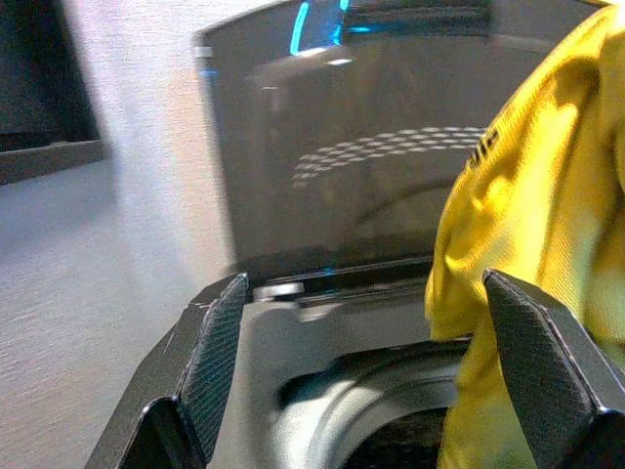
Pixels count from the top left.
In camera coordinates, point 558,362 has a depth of 7.5 centimetres.
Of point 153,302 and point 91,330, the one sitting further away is point 153,302.
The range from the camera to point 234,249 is 40.9 centimetres.
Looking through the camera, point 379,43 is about 38.1 centimetres away.
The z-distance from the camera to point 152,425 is 6.4 centimetres.
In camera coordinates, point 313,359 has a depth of 41.1 centimetres.
